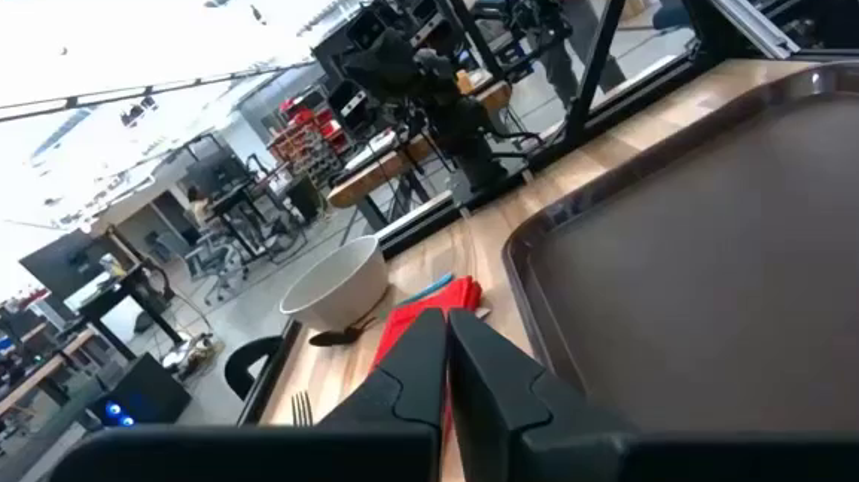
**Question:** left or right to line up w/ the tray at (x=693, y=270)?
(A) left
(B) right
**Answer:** (B)

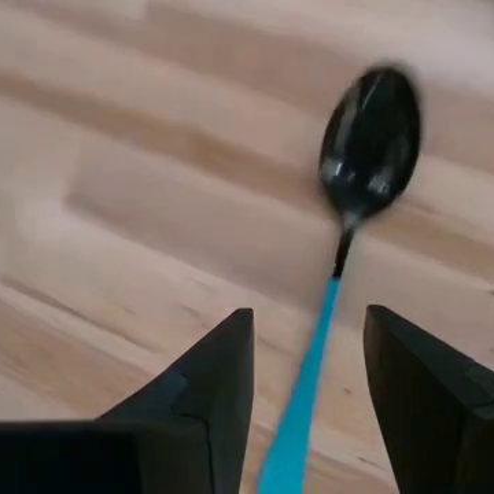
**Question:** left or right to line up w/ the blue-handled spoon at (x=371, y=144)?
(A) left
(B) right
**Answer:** (B)

